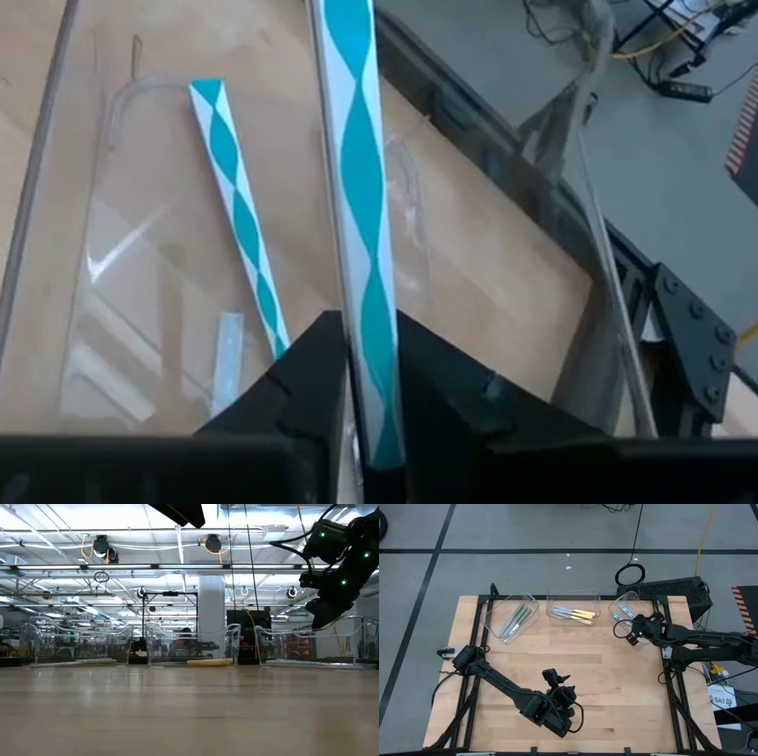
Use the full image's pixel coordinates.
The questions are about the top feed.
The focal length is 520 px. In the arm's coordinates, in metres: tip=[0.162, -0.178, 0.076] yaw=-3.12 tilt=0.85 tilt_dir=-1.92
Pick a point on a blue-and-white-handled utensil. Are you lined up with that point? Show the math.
Blue-and-white-handled utensil: at (354, 159)
Spot straight below the gripper: (242, 386)
Error right in the image ≈ -0.020 m (as if seen from straight overhead; perspective puts the point's pixel right of the landing spot)
Error up in the image ≈ 0.014 m
Image right, in the arm's axes = (cos(yaw), sin(yaw)) = (cos(-3.12), sin(-3.12)) = (-1.000, -0.022)
Image up, in the arm's axes = (-sin(yaw), cos(yaw)) = (0.022, -1.000)
Move = error right · image right + error up · image up = -0.020 · (-1.000, -0.022) + 0.014 · (0.022, -1.000) = (0.020, -0.014) m
Target = tip + move = (0.162, -0.178) + (0.020, -0.014) = (0.182, -0.192) m
Length of the move = √(0.020² + (-0.014)²) = 0.024 m
Lined up (within 0.02 m)? 0.024 ≥ 0.02, so no
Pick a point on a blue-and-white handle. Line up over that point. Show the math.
Blue-and-white handle: at (366, 348)
Spot straight below the gripper: (242, 386)
Error right in the image ≈ -0.011 m (as if seen from straight overhead; perspective puts the point's pixel right of the landing spot)
Error up in the image ≈ -0.010 m (as if seen from straight overhead; perspective puts the point's pixel above the landing spot)
Image right, in the arm's axes = (cos(yaw), sin(yaw)) = (cos(-3.12), sin(-3.12)) = (-1.000, -0.022)
Image up, in the arm's axes = (-sin(yaw), cos(yaw)) = (0.022, -1.000)
Move = error right · image right + error up · image up = -0.011 · (-1.000, -0.022) + (-0.010) · (0.022, -1.000) = (0.011, 0.010) m
Target = tip + move = (0.162, -0.178) + (0.011, 0.010) = (0.173, -0.168) m
Length of the move = √(0.011² + 0.010²) = 0.015 m
Lined up before the move (within 0.02 m)? 0.015 < 0.02, so yes
